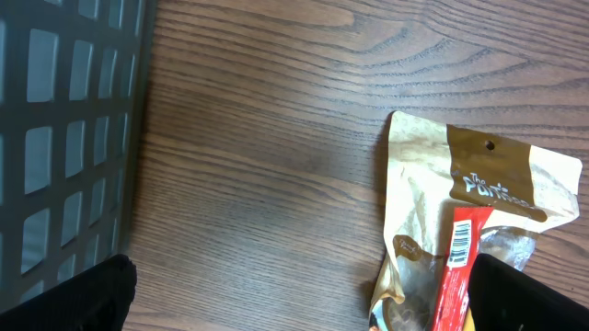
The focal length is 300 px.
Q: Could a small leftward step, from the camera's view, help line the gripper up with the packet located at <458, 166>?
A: no
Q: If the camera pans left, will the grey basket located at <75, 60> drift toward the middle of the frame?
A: yes
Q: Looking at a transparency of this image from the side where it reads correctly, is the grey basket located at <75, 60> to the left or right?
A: left
